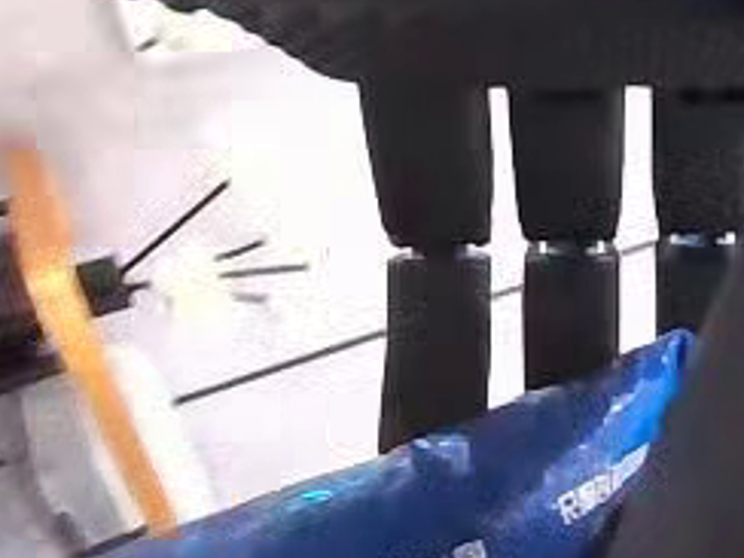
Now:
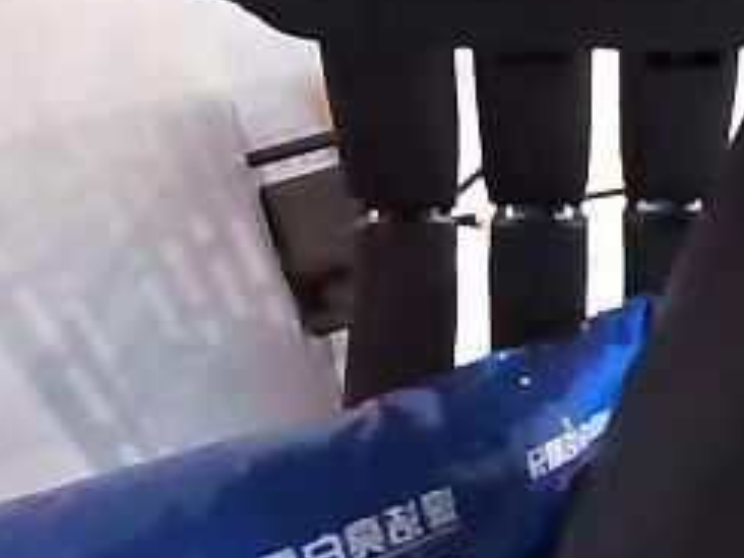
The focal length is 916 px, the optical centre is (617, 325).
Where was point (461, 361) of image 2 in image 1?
moved
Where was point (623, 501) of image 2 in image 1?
on the gripper
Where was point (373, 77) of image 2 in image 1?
on the gripper
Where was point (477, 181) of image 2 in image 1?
moved
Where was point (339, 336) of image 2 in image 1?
moved
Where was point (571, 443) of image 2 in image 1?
moved
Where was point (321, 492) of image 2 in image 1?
on the gripper
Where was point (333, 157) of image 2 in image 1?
moved
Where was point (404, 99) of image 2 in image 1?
on the gripper
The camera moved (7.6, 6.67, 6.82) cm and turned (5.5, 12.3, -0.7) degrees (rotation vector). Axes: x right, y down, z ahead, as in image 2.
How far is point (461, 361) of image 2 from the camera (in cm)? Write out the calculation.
Same point in image 1: it moved, so can't triangulate
Estimated depth ≈ 6.3 cm
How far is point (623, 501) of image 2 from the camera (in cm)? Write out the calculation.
Same point in image 1: it moves with the camera, so can't triangulate
Estimated depth ≈ 8.1 cm
